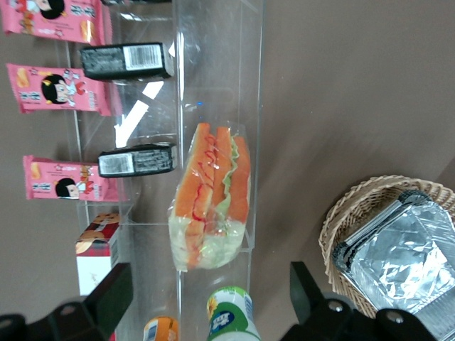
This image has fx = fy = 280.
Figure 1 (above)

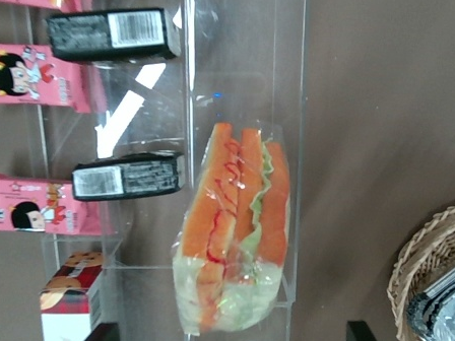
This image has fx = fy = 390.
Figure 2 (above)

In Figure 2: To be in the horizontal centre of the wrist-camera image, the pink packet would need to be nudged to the right.
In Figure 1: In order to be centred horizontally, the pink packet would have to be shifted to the right.
